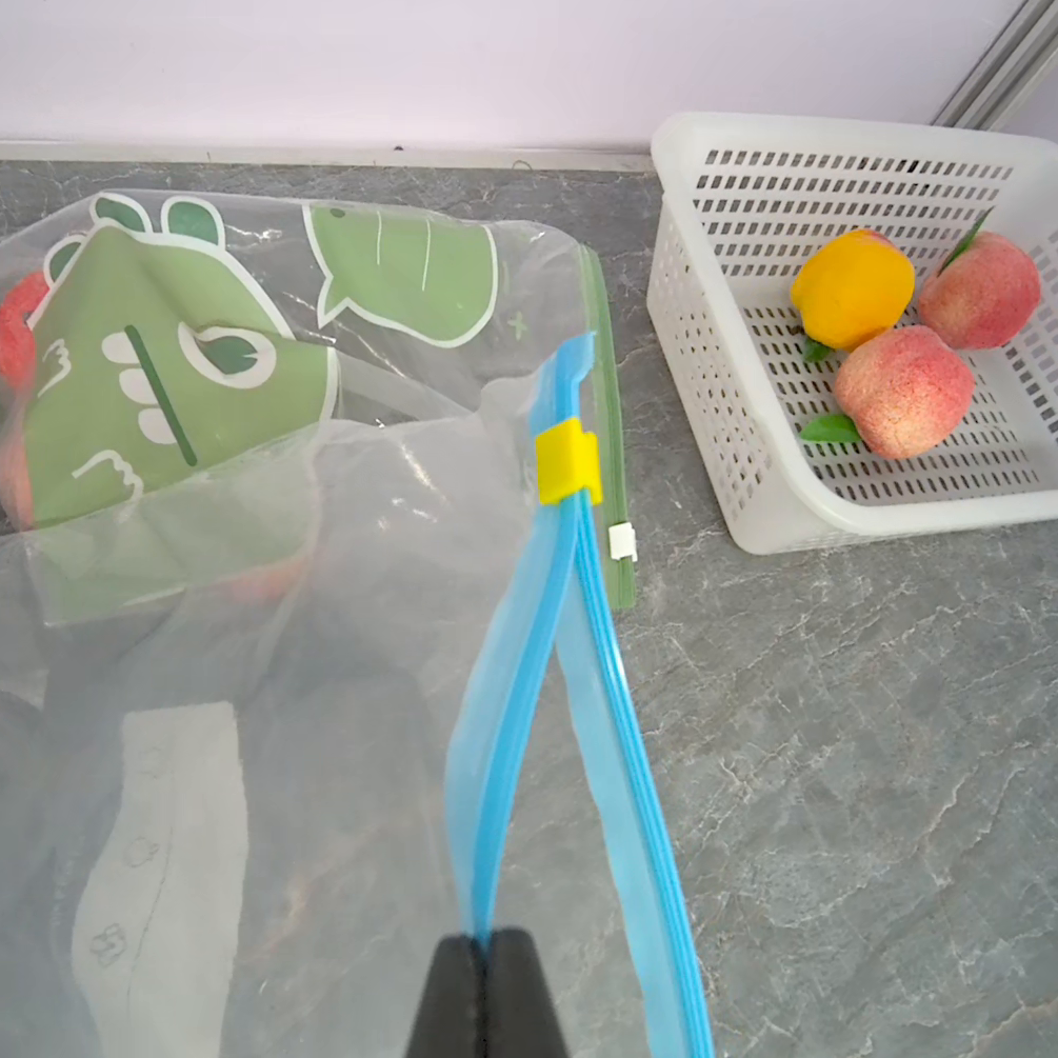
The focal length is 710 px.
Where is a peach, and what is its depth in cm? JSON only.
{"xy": [901, 382], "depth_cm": 42.4}
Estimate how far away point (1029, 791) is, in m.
0.406
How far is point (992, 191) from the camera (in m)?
0.505
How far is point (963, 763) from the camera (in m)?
0.404
